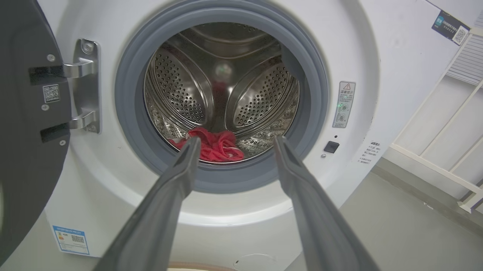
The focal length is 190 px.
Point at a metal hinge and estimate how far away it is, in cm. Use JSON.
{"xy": [81, 70], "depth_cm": 23.4}
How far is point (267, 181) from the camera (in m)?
0.379
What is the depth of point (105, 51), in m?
0.249
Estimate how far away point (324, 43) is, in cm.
26.0
